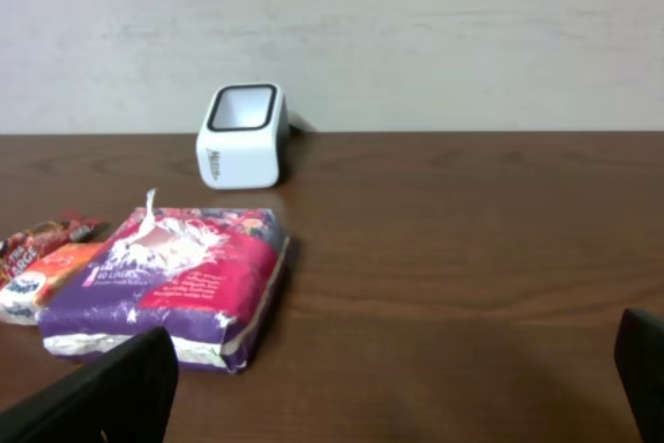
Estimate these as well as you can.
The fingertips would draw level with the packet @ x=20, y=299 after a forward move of 18.1cm.
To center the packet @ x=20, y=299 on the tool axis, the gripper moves 26.4cm to the left and 12.5cm down.
